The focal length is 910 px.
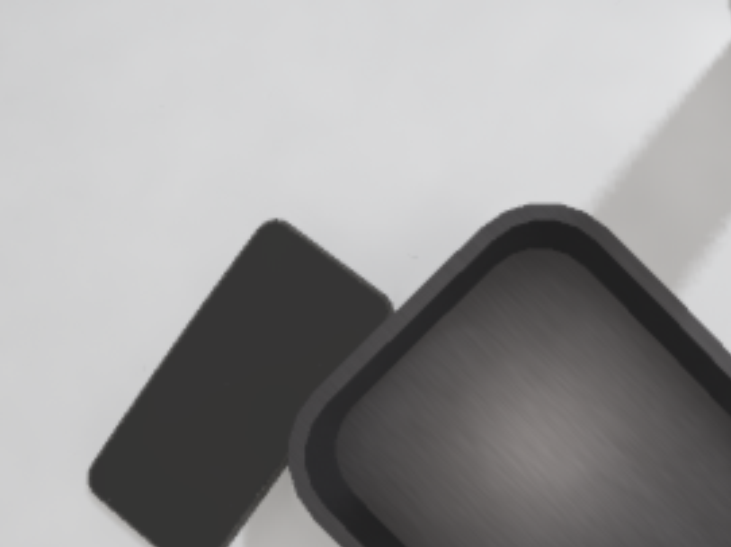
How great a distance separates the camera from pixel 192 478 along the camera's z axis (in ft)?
1.257

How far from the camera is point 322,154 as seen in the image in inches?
15.89

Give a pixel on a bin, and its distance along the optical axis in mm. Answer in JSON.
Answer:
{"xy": [610, 510], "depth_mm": 358}

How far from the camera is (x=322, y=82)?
40.9 cm

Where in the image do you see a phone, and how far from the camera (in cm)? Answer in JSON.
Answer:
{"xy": [233, 394], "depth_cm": 38.6}

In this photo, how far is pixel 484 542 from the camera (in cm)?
36.5

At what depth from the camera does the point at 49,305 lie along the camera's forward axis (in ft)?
1.361

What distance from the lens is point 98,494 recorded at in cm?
38.9

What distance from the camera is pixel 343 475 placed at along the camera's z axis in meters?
0.378

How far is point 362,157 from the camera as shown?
1.314ft
